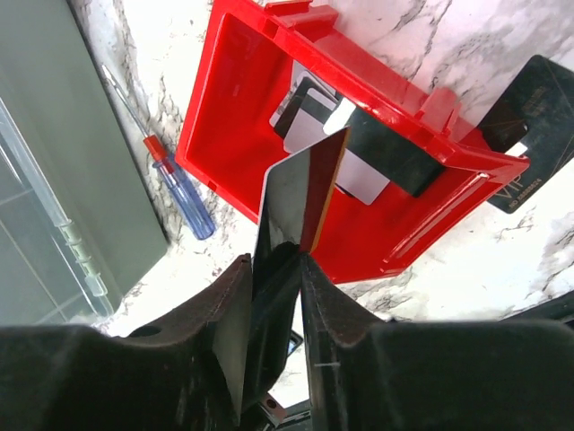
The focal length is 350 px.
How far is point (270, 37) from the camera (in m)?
0.169
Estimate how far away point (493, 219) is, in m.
0.242
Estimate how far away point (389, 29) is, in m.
0.213
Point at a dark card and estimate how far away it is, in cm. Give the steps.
Pixel: (539, 94)
Edges: (529, 198), (545, 58)
Size in the image = √((545 − 529)² + (198 − 58)²) = 141 px
True size ≈ 8.3 cm
Distance = focal length × true size / size in the image = 350 × 8.3 / 141 = 20.6 cm
